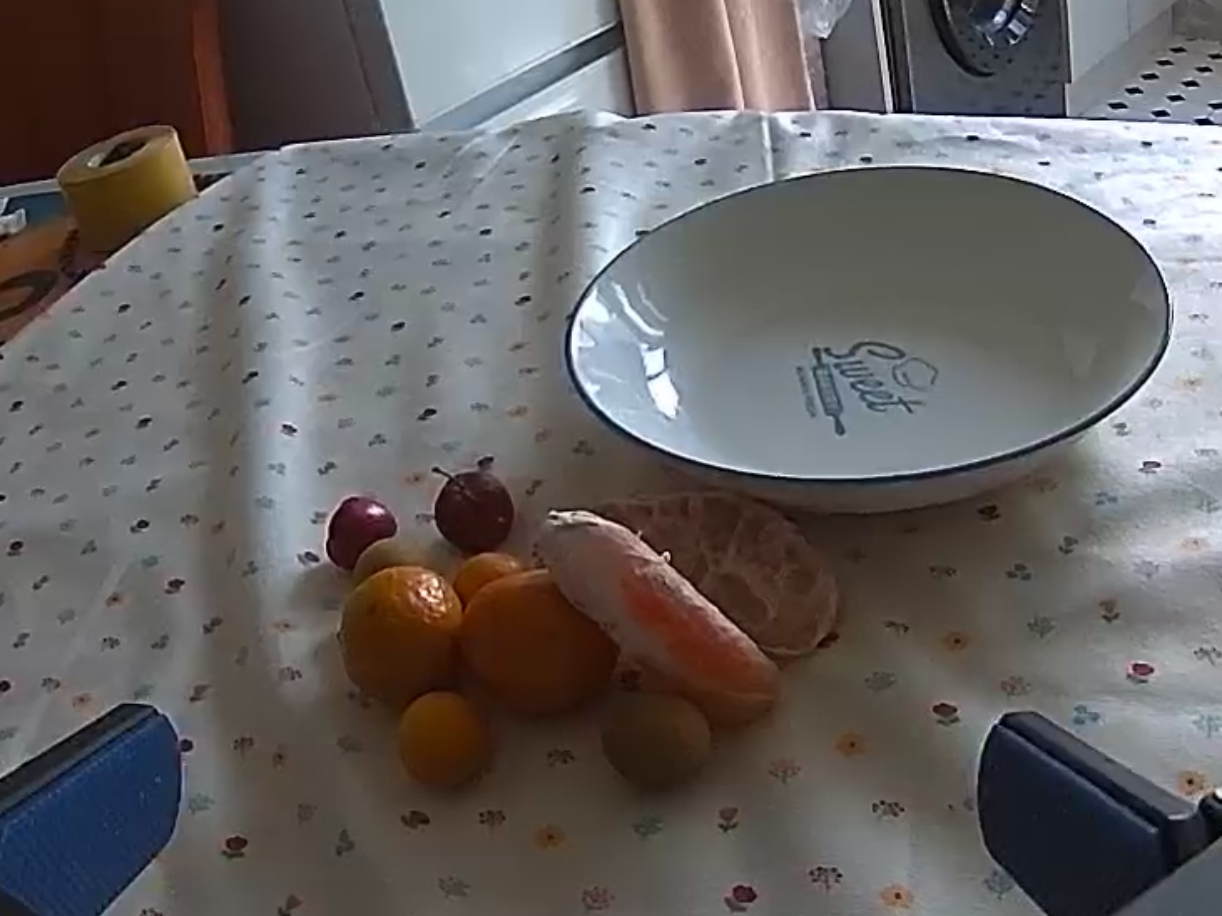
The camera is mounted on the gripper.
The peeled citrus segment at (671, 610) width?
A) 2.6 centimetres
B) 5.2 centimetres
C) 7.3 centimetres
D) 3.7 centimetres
A
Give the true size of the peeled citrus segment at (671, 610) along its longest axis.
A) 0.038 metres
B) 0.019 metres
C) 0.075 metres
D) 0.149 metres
C
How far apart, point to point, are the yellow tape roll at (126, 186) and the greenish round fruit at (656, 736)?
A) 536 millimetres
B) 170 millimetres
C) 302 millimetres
A
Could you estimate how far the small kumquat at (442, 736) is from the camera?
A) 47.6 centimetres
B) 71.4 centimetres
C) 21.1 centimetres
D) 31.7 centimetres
D
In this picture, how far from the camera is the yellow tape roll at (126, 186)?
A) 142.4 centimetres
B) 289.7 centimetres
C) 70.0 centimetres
C
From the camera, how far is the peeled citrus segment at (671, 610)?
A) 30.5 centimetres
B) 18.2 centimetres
A
